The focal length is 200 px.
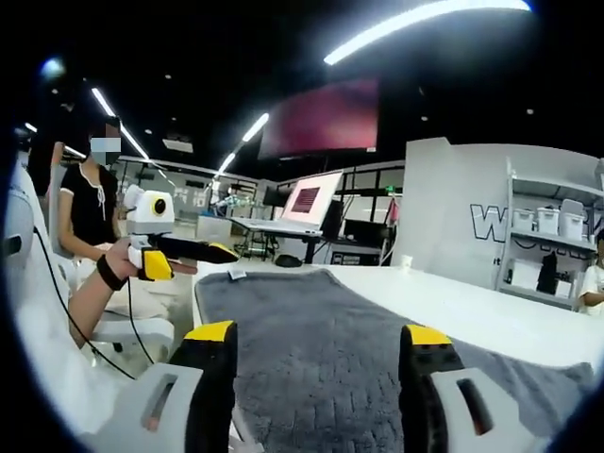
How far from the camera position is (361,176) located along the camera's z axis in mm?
4367

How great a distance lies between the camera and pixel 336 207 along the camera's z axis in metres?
2.906

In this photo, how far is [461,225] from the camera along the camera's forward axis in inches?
83.43

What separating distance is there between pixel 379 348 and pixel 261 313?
0.174m

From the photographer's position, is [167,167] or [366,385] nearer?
[366,385]

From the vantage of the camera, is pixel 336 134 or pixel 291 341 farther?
pixel 336 134

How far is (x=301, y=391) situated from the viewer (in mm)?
133

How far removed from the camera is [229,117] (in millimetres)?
2893

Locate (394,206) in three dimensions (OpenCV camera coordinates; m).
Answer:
(1.164, -0.431, 2.708)

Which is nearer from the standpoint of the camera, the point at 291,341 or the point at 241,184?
the point at 291,341

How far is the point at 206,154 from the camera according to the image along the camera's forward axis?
15.213 ft

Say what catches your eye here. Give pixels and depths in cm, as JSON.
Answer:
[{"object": "tabletop", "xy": [472, 302], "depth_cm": 47.3}, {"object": "label", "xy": [237, 275], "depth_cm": 37.9}, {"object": "towel", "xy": [320, 311], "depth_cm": 32.6}, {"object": "lit monitor", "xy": [310, 200], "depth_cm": 78.3}]

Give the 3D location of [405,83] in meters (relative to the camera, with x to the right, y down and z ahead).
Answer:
(1.057, -1.763, 1.612)

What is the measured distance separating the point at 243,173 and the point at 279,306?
615.5 cm

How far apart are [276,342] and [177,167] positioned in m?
6.523

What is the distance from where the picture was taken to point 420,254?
2429mm

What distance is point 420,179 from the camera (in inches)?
100.24

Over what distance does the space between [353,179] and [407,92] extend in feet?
8.788
